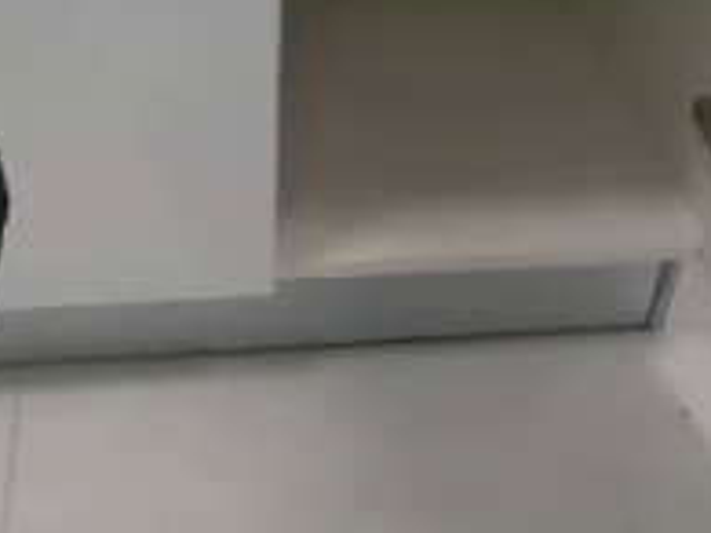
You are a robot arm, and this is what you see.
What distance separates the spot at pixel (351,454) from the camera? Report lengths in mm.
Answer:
~988 mm
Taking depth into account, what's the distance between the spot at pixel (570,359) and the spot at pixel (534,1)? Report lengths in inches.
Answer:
~16.3 in
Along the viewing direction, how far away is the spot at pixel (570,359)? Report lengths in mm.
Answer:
~1083 mm
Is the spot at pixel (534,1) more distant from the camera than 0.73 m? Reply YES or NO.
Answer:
YES
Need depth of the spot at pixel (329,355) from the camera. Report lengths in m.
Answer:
~1.072 m
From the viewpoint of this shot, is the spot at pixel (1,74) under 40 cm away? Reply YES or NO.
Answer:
NO
